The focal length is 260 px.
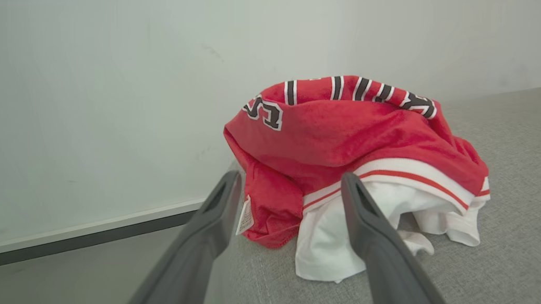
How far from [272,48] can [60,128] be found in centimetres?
45.0

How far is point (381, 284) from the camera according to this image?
65 mm

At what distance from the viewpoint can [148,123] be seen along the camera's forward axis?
0.559 metres

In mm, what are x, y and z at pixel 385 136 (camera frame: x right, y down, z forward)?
(72, -10, 155)

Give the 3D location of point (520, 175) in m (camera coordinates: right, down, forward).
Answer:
(0.228, 0.021, 0.205)

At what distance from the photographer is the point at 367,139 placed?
0.160 m

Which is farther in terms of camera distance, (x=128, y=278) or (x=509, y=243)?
(x=128, y=278)

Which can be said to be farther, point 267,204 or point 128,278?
point 128,278

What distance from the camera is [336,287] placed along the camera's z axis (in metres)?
0.168

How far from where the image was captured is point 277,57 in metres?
0.552

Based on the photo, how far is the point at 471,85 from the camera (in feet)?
2.268

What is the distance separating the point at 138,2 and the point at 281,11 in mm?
256

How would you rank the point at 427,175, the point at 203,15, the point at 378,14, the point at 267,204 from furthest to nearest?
the point at 378,14
the point at 203,15
the point at 267,204
the point at 427,175

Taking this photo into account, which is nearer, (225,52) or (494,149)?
(494,149)

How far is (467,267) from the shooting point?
0.494 ft

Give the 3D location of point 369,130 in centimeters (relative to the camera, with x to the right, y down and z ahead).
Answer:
(6.3, -1.4, 15.8)

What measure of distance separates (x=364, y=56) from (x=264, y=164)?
0.490 meters

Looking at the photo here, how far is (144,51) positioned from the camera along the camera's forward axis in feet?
1.632

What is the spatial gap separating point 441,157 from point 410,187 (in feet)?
0.094

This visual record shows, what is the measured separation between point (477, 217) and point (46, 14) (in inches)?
25.81

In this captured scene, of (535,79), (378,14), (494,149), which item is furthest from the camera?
(535,79)

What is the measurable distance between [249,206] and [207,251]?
134mm

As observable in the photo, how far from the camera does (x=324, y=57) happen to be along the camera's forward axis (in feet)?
1.882
